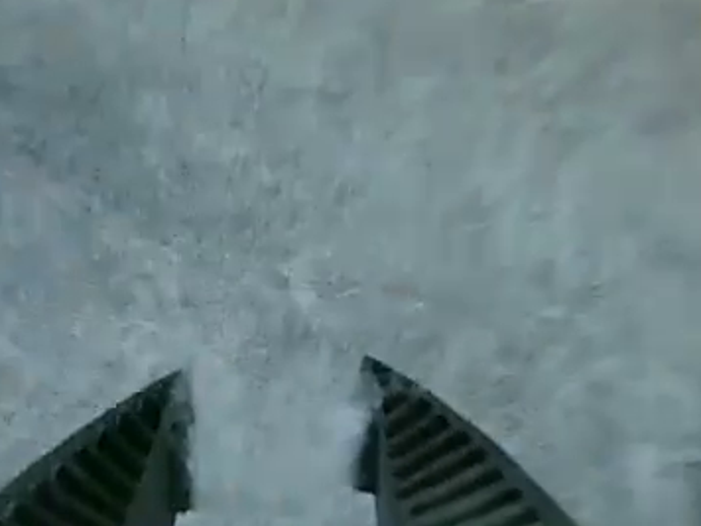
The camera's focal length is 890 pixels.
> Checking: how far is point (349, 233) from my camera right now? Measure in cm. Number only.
24.7
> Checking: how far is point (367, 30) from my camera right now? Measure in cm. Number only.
26.6
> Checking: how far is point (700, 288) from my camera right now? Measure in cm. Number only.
25.5
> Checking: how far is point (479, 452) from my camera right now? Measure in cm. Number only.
11.8
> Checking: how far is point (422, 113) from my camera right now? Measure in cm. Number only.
26.0
